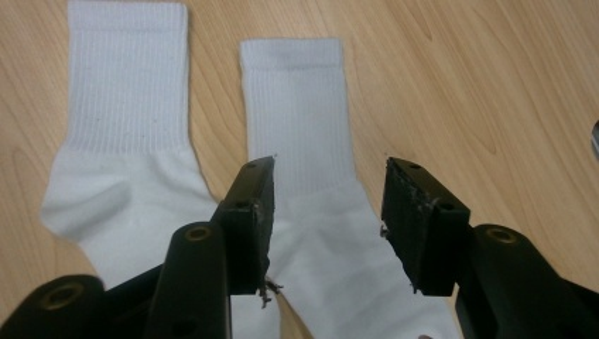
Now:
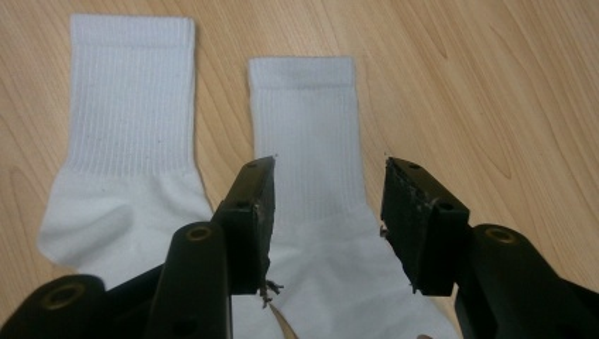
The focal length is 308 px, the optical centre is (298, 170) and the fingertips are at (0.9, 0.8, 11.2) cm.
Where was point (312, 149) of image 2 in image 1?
[303, 127]
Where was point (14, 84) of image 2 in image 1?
[15, 68]
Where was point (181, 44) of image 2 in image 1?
[175, 28]
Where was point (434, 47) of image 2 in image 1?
[419, 29]
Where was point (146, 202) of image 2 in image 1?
[143, 179]
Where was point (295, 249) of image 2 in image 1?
[288, 222]
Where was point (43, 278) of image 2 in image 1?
[45, 253]
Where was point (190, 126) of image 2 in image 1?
[184, 106]
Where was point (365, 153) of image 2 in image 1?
[353, 130]
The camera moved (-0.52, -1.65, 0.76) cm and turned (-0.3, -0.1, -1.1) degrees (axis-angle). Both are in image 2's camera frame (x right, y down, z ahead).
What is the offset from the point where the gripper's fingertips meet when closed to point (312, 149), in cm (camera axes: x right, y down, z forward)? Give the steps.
Same point in image 1: (303, 127)
Lens distortion: small
Corrected for the turn = (303, 127) rotated by (0.3, 0.1, 1.1) degrees = (304, 125)
Shift in y = 125 - 149 = -24 px
Pixels from centre = 125 - 170 = -45 px
Depth = (focal length × move down - pixels from centre × move ahead) / shift = (308 × (-1.65) - (-45) × 0.76) / (-24) = (-508.2 - (-34.2)) / (-24) = -474 / (-24) = 19.8 cm
Right of the camera = (x - centre x) × depth / focal length = (312 - 298) × 19.8 / 308 = 0.9 cm
Down from the camera = (y - centre y) × depth / focal length = (149 - 170) × 19.8 / 308 = -1.4 cm
Offset = (right, down, depth) - fingertips = (0.9, -1.4, 19.8) - (0.9, 0.8, 11.2) = (0.0, -2.2, 8.6) cm
If I closed now, would that point be between the fingertips? no
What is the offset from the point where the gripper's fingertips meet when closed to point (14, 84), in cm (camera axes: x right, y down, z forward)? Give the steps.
Same point in image 1: (15, 68)
Lens distortion: small
Corrected for the turn = (15, 68) rotated by (0.3, 0.1, 1.1) degrees = (18, 61)
Shift in y = 61 - 84 = -23 px
Pixels from centre = 61 - 170 = -109 px
Depth = (focal length × move down - pixels from centre × move ahead) / shift = (308 × (-1.65) - (-109) × 0.76) / (-23) = (-508.2 - (-82.84)) / (-23) = -425.36 / (-23) = 18.5 cm
Right of the camera = (x - centre x) × depth / focal length = (14 - 298) × 18.5 / 308 = -17.1 cm
Down from the camera = (y - centre y) × depth / focal length = (84 - 170) × 18.5 / 308 = -5.2 cm
Offset = (right, down, depth) - fingertips = (-17.1, -5.2, 18.5) - (0.9, 0.8, 11.2) = (-18.0, -6.0, 7.3) cm
If I closed now, would that point be between the fingertips? no
